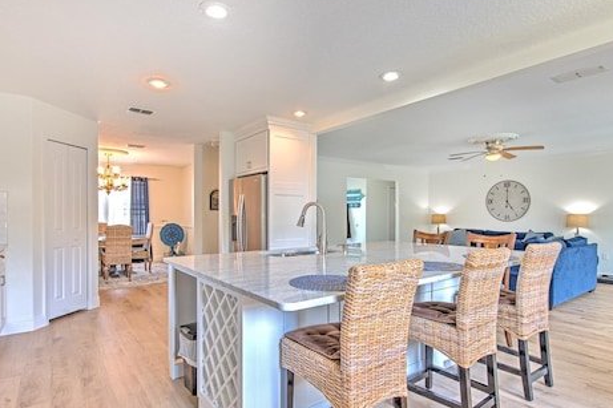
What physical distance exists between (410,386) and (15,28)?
10.7ft

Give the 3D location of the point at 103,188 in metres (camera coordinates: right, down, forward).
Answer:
(-3.78, -0.28, 6.62)

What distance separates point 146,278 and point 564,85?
6.43m

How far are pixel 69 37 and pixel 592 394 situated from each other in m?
4.08

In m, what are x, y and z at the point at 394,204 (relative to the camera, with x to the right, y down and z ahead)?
(2.12, 0.02, 8.85)

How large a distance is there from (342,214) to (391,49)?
545 cm

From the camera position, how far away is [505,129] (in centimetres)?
506

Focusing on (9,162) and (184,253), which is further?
(184,253)

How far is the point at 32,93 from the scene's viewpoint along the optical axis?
3451 millimetres

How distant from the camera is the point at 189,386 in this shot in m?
2.28

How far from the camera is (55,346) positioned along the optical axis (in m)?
3.06

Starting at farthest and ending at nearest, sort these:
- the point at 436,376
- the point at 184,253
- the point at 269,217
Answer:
the point at 184,253 → the point at 269,217 → the point at 436,376

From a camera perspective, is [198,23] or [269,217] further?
[269,217]

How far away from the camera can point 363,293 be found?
1303 mm

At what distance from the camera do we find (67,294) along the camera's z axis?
3971 millimetres

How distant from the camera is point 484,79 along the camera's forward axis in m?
2.84

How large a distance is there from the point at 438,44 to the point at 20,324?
444 centimetres

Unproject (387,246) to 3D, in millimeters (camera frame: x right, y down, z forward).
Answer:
(803, 432, 3607)

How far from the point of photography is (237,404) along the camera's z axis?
5.33 feet

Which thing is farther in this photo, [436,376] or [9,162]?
[9,162]

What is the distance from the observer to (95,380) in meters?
2.43

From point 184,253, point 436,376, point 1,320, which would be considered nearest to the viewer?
point 436,376

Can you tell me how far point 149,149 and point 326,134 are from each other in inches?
133
